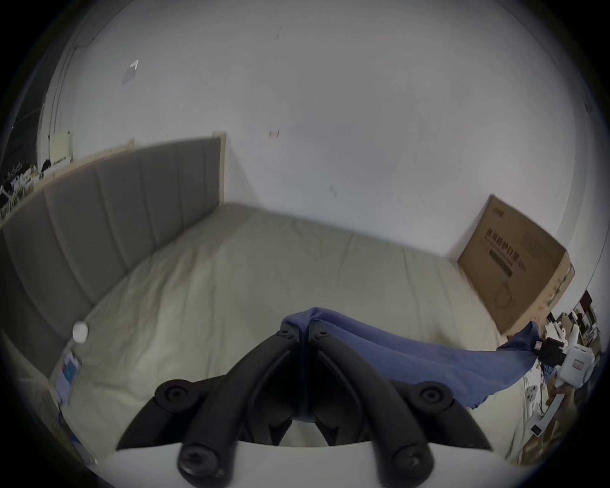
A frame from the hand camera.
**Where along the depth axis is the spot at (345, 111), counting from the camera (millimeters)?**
646 mm

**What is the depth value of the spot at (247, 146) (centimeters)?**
79.0 cm

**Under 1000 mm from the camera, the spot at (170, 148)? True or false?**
true

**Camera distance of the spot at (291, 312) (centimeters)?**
43.0 cm

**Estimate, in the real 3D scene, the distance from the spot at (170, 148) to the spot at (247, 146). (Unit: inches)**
16.4 in

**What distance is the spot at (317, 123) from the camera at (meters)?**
0.694 m

